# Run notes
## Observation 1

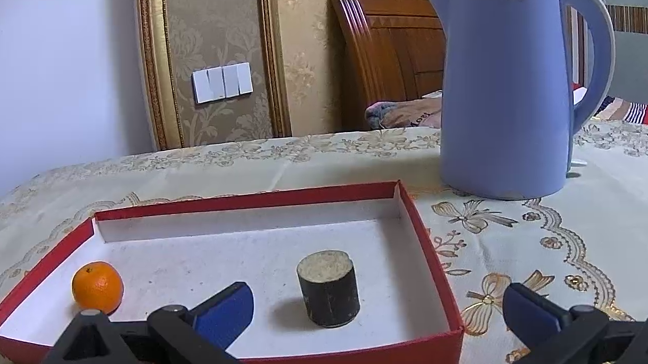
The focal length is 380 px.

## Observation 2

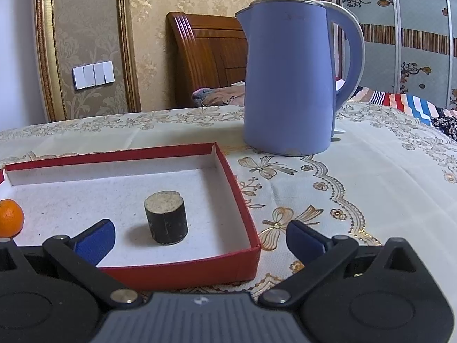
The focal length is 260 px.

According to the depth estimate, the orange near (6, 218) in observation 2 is 21 centimeters from the camera.
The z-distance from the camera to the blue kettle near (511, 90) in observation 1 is 34 centimeters.
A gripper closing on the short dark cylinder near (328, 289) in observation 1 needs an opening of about 3 centimeters.
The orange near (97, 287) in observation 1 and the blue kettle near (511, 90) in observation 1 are 39 centimeters apart.
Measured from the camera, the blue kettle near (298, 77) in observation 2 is 33 centimeters away.
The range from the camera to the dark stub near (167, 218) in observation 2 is 20 centimeters.
